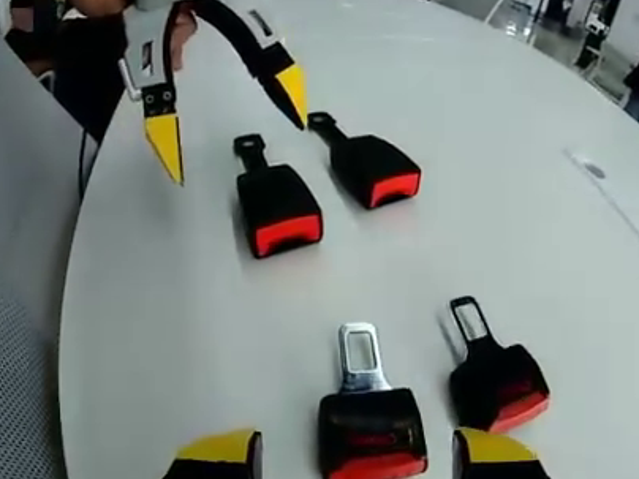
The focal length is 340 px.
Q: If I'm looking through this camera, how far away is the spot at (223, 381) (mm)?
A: around 173 mm
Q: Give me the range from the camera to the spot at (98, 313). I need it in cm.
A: around 19.8 cm
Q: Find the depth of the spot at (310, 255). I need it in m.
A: around 0.235 m
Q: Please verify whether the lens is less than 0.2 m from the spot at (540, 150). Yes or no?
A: no
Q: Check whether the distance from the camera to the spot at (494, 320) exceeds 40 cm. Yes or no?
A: no
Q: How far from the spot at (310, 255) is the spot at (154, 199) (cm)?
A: around 15.5 cm
